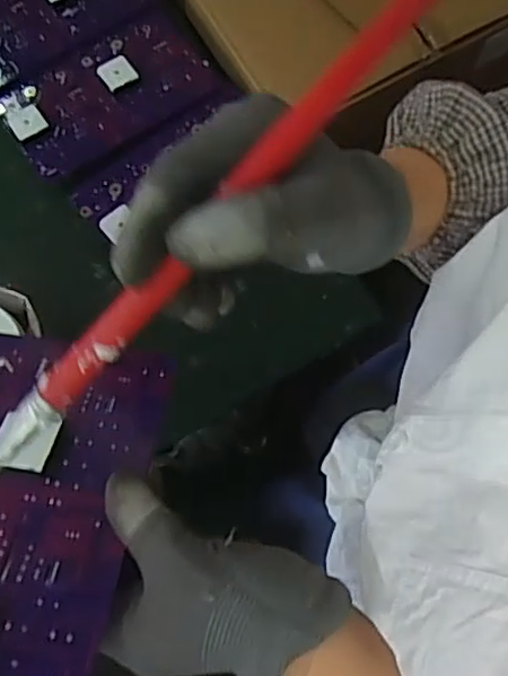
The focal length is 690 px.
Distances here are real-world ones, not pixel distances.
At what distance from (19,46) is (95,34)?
74 millimetres

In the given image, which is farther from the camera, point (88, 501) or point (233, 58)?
point (233, 58)

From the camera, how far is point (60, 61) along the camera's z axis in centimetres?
65.2

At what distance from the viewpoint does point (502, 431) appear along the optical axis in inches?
10.03

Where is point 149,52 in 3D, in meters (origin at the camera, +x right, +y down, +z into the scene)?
(-0.102, -0.279, 0.659)

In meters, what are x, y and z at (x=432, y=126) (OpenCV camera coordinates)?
(0.084, -0.100, 0.329)

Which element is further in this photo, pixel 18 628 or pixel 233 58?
pixel 233 58

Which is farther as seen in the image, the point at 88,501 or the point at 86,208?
the point at 86,208

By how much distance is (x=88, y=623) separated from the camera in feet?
1.003

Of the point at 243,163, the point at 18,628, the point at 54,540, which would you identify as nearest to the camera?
the point at 243,163

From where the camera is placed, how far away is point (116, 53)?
2.158ft

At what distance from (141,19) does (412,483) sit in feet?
1.829

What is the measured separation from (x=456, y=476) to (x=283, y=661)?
0.369 ft

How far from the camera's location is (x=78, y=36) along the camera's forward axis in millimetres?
660

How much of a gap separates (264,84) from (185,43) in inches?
3.55

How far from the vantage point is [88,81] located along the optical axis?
0.641m

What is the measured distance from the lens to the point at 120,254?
9.72 inches

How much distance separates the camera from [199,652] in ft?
1.009

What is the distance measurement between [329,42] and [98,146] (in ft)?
0.783

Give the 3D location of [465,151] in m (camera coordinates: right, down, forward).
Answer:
(0.095, -0.084, 0.316)

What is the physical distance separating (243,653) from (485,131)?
25.4cm

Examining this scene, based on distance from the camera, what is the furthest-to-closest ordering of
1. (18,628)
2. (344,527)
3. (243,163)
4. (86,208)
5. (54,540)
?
(86,208) → (344,527) → (54,540) → (18,628) → (243,163)

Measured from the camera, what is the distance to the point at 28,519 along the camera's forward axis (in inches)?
13.22
